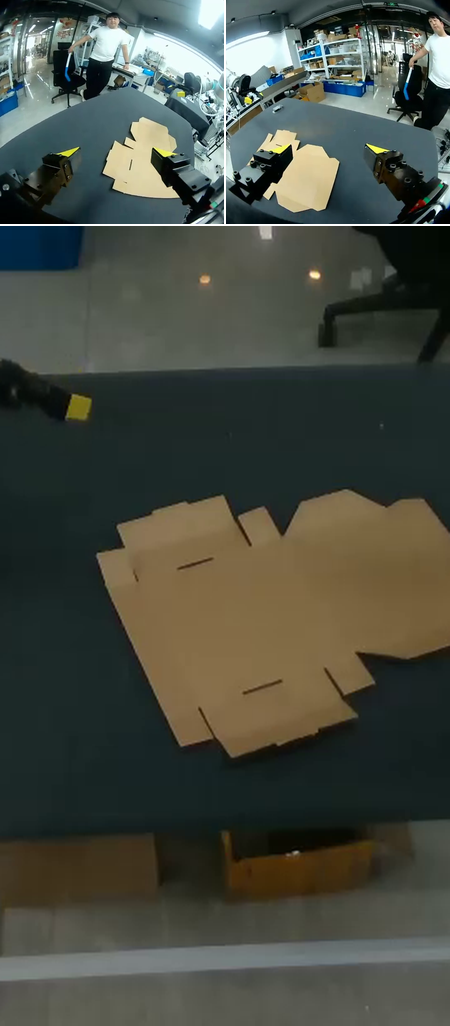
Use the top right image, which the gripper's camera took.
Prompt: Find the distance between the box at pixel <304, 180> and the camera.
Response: 0.24 m.

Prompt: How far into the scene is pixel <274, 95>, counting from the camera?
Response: 1.75 m.

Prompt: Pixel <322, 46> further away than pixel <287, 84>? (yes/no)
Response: Yes.

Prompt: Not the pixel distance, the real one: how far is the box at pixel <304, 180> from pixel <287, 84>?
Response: 2.15 m.

